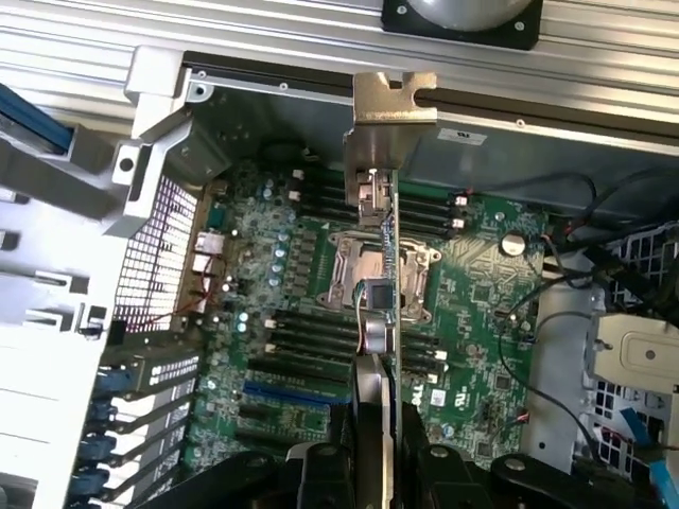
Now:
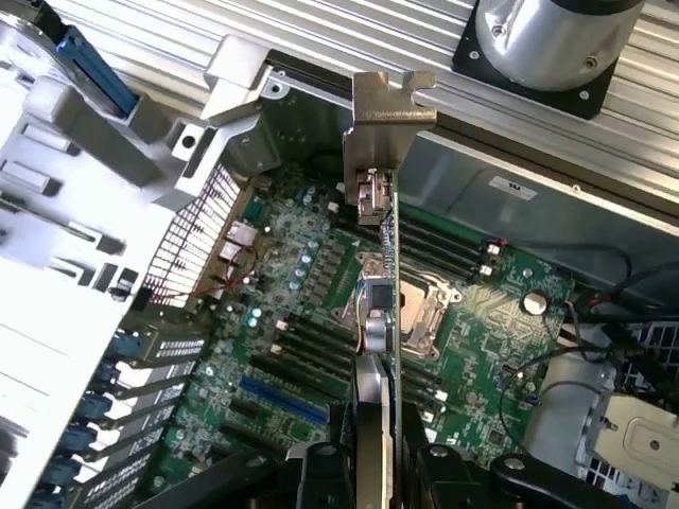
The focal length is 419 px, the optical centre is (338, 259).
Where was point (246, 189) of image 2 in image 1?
[203, 198]
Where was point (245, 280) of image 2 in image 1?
[225, 288]
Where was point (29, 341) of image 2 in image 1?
[27, 398]
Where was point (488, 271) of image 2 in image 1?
[461, 224]
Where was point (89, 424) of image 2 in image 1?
[98, 465]
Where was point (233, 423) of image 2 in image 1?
[247, 429]
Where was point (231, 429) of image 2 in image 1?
[246, 435]
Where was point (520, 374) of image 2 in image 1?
[513, 317]
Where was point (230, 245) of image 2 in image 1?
[200, 257]
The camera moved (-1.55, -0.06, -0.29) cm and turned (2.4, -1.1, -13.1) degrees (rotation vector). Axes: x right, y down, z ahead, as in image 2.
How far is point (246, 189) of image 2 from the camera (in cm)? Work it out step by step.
In image 1: (203, 198)
Lens distortion: small
Without the rotation = (203, 198) rotated by (-2.4, 1.1, 13.1) degrees = (228, 188)
Parallax in x = 228 − 246 = -18 px
Pixels from centre = 228 − 338 = -110 px
Depth = (focal length × move right − pixels from centre × move ahead) / parallax = (419 × (-1.55) − (-110) × (-0.29)) / (-18) = (-649.45 − 31.9) / (-18) = -681.35 / (-18) = 37.9 cm
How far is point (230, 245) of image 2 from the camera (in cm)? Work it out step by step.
In image 1: (200, 257)
Lens distortion: small
Without the rotation = (200, 257) rotated by (-2.4, 1.1, 13.1) degrees = (211, 244)
Parallax in x = 211 − 230 = -19 px
Pixels from centre = 211 − 338 = -127 px
Depth = (focal length × move right − pixels from centre × move ahead) / parallax = (419 × (-1.55) − (-127) × (-0.29)) / (-19) = (-649.45 − 36.83) / (-19) = -686.28 / (-19) = 36.1 cm
